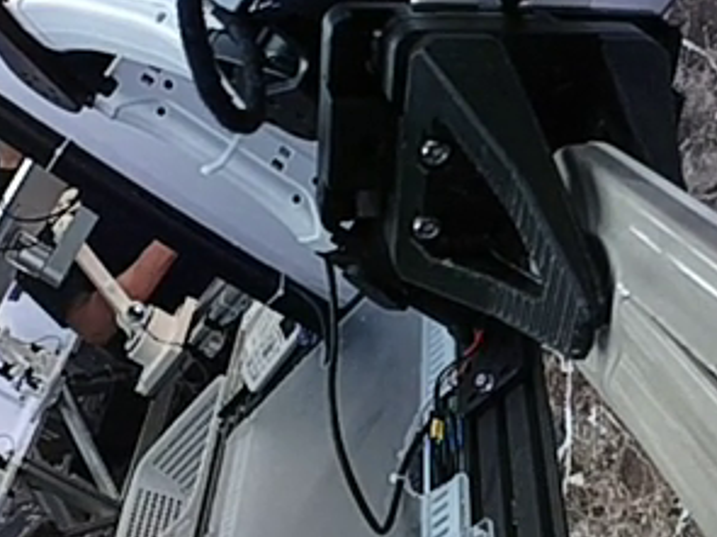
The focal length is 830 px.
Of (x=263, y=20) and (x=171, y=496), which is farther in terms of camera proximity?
(x=171, y=496)

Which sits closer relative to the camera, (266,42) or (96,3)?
(266,42)

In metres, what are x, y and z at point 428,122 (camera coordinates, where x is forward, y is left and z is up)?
(0.192, -0.016, 0.034)

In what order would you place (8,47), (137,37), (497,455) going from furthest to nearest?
(497,455) > (8,47) > (137,37)

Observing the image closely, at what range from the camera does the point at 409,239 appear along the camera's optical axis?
0.213 meters

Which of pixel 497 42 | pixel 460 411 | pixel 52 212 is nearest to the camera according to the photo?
pixel 497 42

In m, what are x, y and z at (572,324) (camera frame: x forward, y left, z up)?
(0.156, -0.041, -0.011)

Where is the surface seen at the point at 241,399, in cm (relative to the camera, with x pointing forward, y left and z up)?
(110.9, 15.7, -17.7)

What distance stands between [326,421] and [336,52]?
0.647 meters

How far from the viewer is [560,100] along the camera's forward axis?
0.654 ft

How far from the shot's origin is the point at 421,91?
0.192m

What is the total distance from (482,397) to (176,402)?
3.245ft

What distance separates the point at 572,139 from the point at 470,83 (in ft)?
0.119

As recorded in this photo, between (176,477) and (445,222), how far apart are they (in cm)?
107.5

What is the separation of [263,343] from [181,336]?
0.457 m

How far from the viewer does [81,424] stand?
12.434ft

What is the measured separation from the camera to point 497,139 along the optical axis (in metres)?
0.173

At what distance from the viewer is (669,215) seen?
14.3cm

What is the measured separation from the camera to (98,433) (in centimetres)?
386.3

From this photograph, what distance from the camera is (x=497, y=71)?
0.183 metres

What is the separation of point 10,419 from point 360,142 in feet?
12.642

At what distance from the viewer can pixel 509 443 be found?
54.4 centimetres

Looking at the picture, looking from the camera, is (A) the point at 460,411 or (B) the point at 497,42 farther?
(A) the point at 460,411
